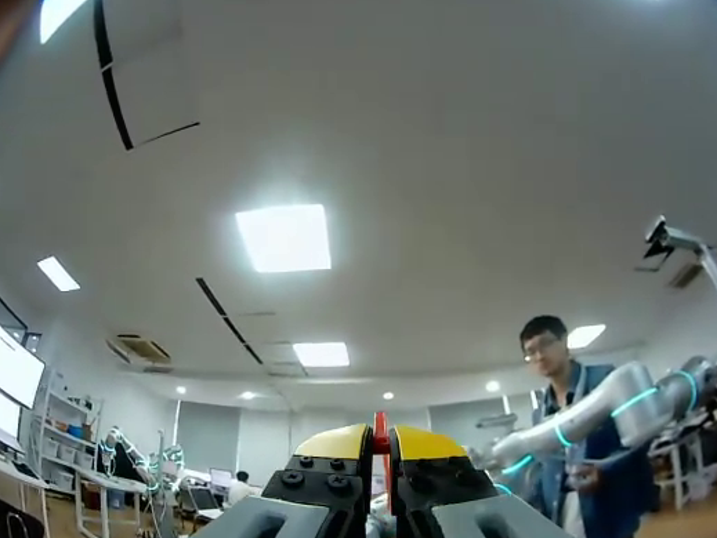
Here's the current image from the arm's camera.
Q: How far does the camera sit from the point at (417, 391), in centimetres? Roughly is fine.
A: 413 centimetres.
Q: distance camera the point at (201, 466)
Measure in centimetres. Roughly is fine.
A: 420 centimetres.
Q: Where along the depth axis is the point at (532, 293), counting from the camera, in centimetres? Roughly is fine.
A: 247 centimetres.
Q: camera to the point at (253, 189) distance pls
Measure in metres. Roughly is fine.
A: 1.65 metres.
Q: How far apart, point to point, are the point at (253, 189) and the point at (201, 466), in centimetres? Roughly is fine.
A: 562 centimetres.
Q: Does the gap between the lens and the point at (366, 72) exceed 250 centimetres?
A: No.
